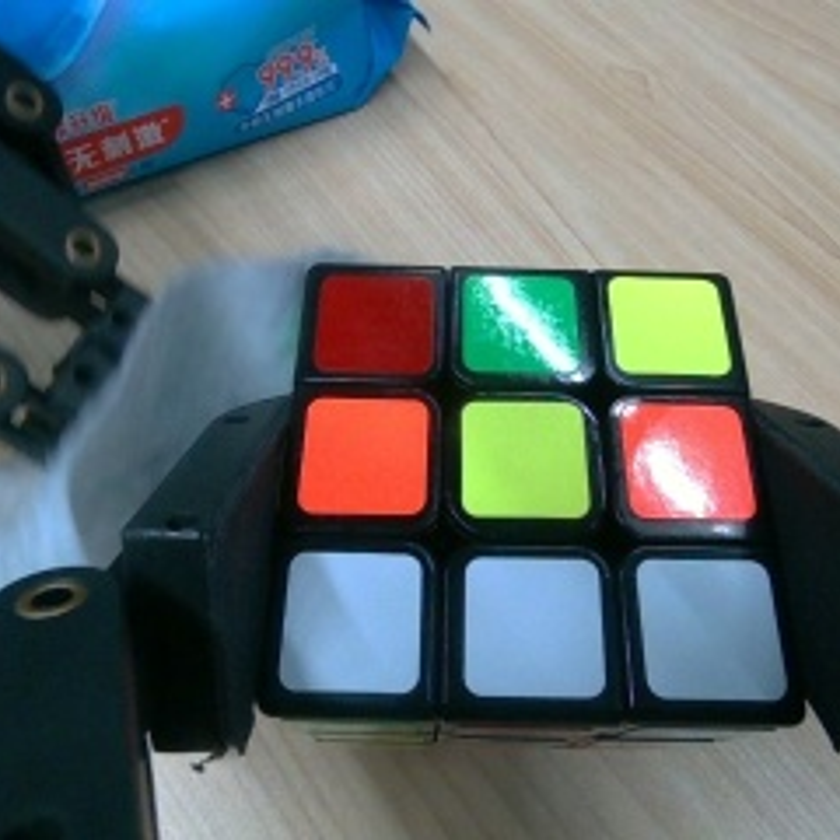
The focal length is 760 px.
[INFO] the puzzle cube width, estimated: 4.9 cm
[INFO] camera depth of the puzzle cube: 7.6 cm
